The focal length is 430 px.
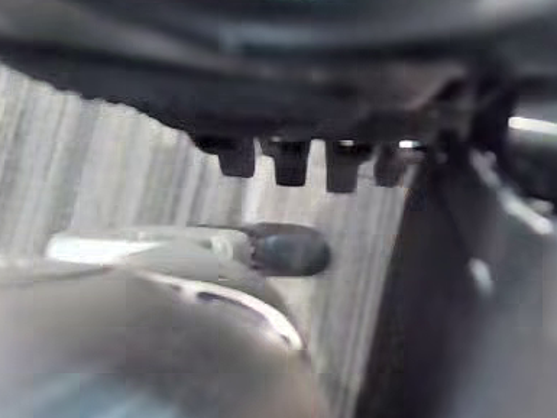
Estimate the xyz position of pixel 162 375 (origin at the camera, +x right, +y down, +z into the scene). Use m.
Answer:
(-0.017, 0.025, 0.070)

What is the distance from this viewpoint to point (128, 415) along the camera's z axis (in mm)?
68

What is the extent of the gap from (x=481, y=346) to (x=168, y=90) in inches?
2.06

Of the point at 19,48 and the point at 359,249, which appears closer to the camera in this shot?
the point at 19,48

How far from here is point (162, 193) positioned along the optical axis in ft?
2.017

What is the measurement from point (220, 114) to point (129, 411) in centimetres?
4.6

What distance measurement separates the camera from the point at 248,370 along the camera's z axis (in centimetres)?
9.6

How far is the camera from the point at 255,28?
50 mm

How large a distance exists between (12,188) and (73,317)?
0.642m

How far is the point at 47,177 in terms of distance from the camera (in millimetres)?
623

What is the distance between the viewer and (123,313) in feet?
0.260

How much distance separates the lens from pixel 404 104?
0.189 feet

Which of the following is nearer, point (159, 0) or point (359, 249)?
point (159, 0)

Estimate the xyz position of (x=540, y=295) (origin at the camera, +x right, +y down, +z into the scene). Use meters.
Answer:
(0.026, 0.009, 0.040)

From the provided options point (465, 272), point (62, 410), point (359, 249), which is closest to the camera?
point (465, 272)

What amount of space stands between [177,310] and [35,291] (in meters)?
0.025

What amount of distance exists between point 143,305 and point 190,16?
0.055m

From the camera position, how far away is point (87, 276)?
0.094m

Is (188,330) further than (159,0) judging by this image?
Yes

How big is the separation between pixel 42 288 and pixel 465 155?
0.235 ft

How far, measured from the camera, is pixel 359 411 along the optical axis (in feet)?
0.227

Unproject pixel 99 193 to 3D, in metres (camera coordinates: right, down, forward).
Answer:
(-0.242, -0.022, 0.622)

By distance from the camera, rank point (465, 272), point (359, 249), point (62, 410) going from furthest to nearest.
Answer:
point (359, 249) → point (62, 410) → point (465, 272)
